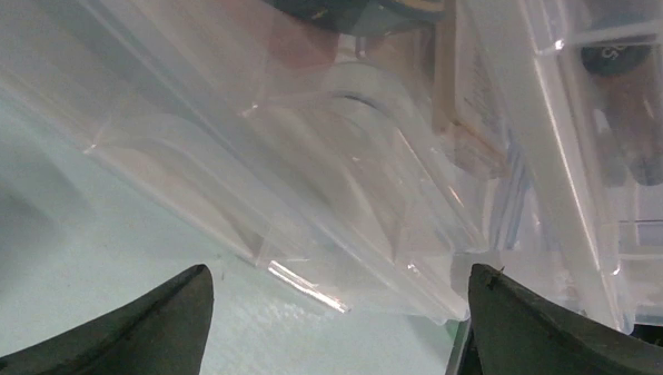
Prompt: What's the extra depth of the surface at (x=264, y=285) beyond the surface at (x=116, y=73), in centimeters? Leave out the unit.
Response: 5.6

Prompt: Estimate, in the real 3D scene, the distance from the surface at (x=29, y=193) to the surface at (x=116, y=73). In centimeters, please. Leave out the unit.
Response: 4.8

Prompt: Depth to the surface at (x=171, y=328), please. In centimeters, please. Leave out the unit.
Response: 11.3

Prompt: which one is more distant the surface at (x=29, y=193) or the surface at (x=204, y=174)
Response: surface at (x=204, y=174)

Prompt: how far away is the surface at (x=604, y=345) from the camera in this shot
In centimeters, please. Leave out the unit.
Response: 8.0

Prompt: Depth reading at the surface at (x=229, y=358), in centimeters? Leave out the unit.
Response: 19.7

